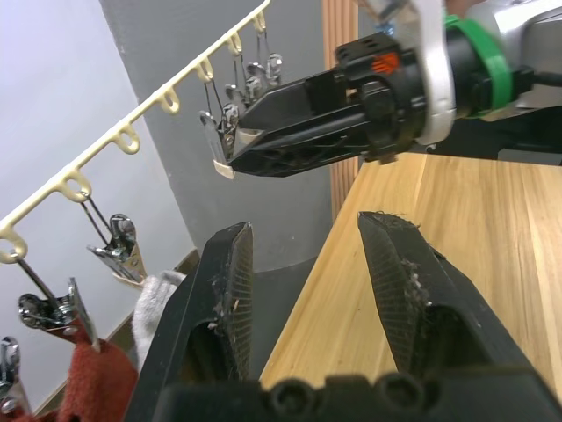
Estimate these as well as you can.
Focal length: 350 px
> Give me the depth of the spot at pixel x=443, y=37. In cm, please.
16.7 cm
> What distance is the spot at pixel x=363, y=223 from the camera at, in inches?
4.1 in
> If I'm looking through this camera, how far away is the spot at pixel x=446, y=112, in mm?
170 mm
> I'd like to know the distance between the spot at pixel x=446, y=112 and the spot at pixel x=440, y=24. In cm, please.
4.1 cm
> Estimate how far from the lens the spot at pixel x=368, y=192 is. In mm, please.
513 mm
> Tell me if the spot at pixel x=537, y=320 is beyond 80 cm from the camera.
no
